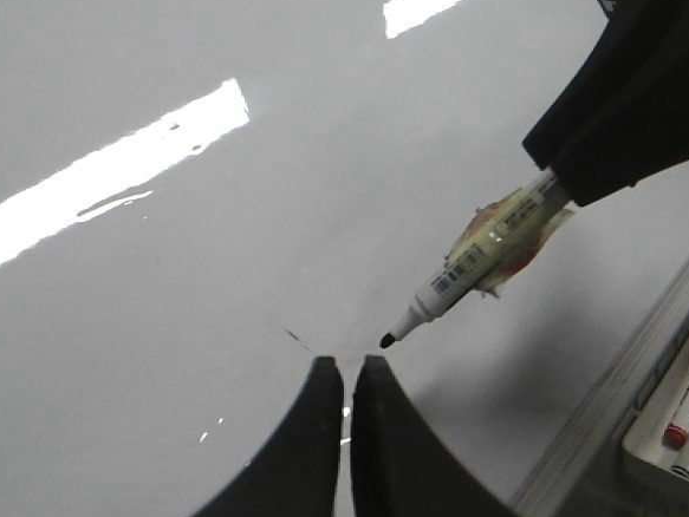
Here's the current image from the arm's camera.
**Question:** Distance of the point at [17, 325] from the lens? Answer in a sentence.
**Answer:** The depth at the point at [17, 325] is 23.3 cm.

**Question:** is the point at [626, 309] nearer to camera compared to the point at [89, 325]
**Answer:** No

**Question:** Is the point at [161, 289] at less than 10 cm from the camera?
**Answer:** No

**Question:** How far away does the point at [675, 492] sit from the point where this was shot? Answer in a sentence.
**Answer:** The camera is separated from the point at [675, 492] by 42.1 cm.

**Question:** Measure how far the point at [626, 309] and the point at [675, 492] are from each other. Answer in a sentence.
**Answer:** The actual distance between the point at [626, 309] and the point at [675, 492] is close to 17.1 cm.

